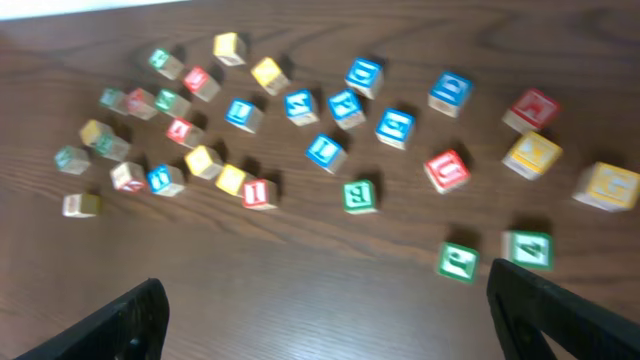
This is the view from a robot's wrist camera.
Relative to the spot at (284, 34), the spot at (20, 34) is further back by 215 millimeters.
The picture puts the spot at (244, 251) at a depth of 399 millimeters.
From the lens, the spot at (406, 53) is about 383 millimeters away.
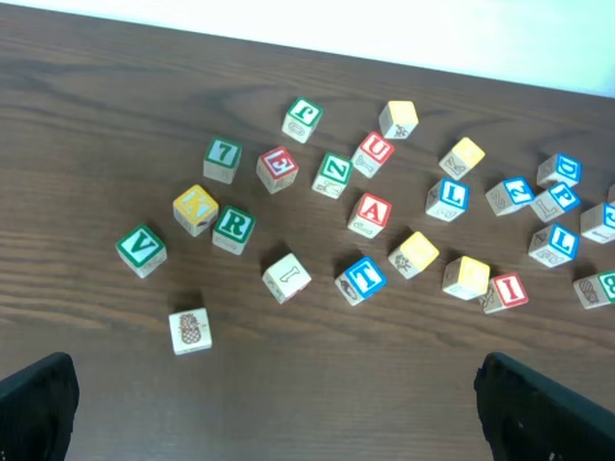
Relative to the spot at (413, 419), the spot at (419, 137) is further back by 127 millimeters.
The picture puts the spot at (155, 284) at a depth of 361 millimeters.
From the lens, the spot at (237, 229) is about 369 millimeters away.
